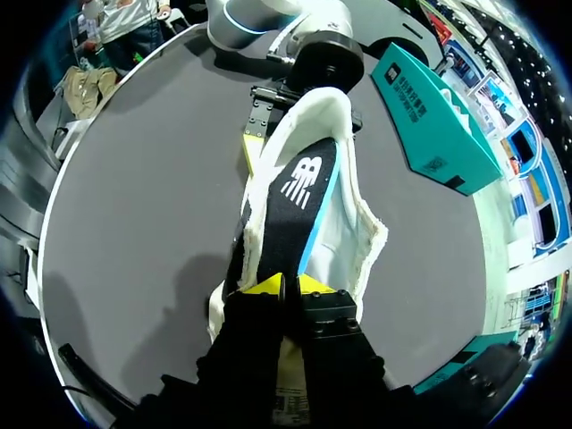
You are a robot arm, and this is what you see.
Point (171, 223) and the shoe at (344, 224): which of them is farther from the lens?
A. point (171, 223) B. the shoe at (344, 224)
A
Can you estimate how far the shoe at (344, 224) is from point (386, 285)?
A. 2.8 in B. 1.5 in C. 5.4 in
C
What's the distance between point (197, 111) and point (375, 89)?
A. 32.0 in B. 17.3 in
B
